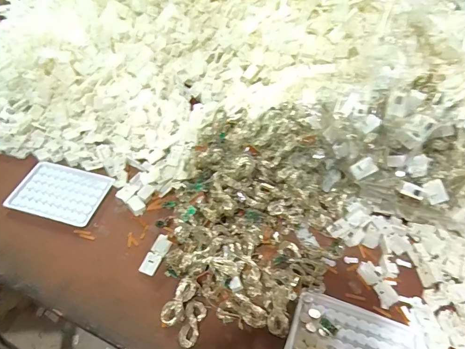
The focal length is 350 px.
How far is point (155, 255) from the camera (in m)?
0.45
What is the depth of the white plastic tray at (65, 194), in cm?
51.9
